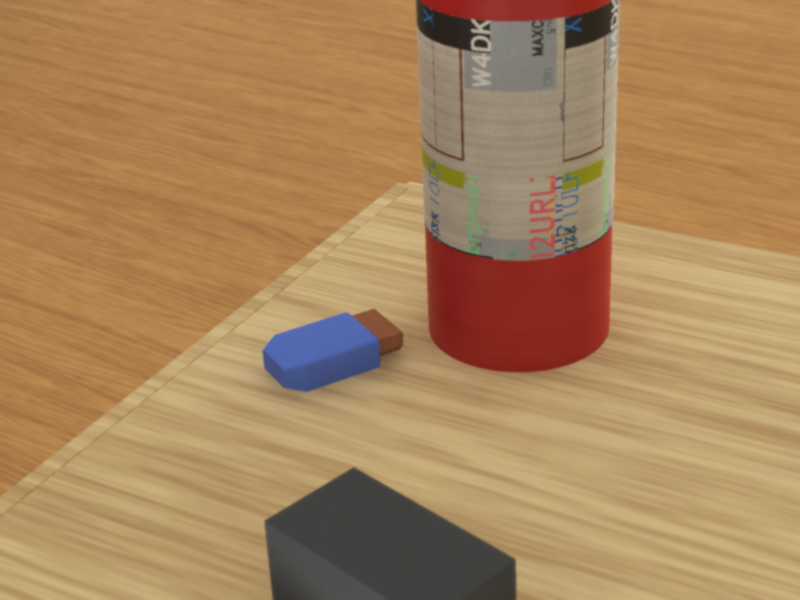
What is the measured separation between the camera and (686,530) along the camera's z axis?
1.314 ft

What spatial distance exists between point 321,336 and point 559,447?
0.087 meters

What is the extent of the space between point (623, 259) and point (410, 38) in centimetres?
362.4

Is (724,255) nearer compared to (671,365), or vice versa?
(671,365)

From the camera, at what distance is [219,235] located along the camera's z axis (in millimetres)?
3083

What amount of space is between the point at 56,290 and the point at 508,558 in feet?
8.727

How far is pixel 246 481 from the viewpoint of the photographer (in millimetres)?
428

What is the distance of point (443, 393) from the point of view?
1.524 feet

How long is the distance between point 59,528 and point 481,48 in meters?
0.178

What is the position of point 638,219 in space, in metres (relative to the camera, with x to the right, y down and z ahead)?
(0.488, -0.165, 3.066)

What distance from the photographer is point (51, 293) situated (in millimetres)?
2893

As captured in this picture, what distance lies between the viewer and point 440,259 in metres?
0.469

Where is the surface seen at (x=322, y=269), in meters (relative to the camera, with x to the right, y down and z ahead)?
(-0.028, -0.011, 0.540)

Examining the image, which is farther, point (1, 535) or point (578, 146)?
point (578, 146)

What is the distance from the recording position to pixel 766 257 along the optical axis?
534 millimetres

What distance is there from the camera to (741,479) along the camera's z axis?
1.376ft
